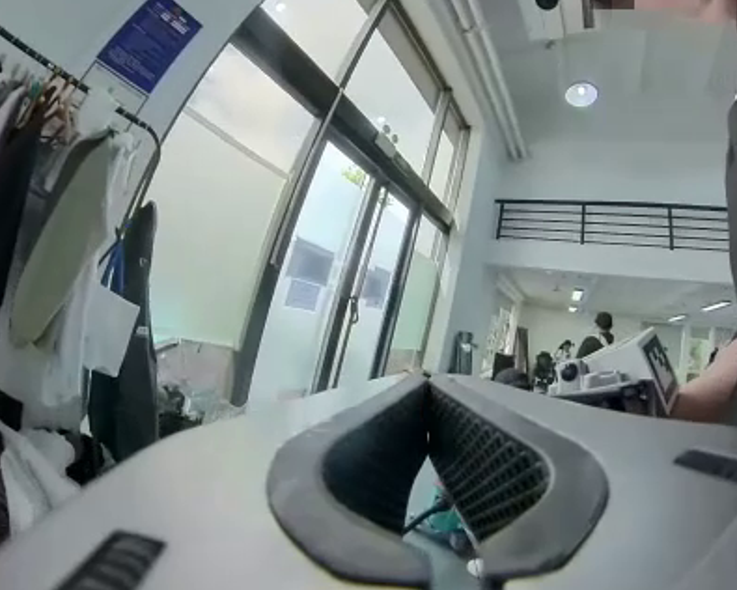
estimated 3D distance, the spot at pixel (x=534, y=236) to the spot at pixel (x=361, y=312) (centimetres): 328.2
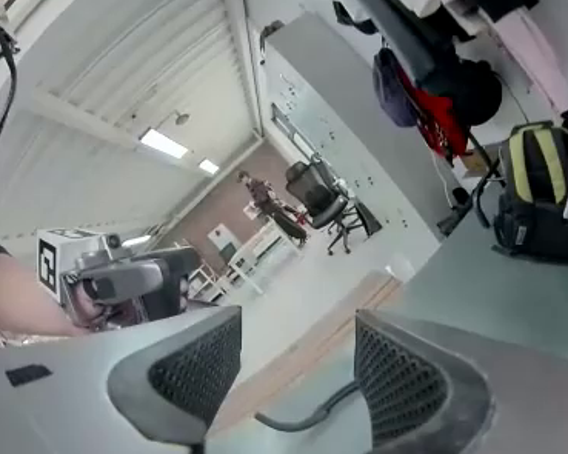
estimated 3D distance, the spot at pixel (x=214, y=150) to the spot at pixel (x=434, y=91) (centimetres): 509.5
